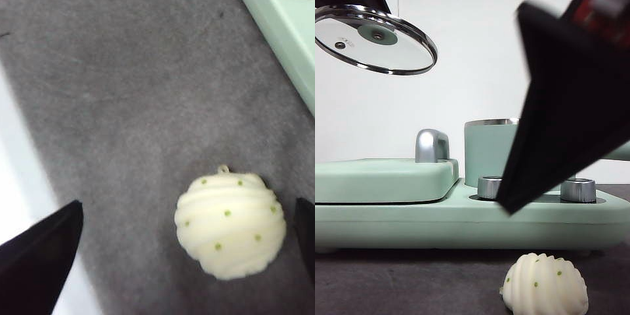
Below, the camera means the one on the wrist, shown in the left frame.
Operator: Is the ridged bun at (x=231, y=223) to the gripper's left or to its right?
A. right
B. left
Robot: A
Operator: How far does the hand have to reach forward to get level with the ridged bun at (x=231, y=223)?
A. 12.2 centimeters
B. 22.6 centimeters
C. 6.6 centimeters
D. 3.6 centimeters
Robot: D
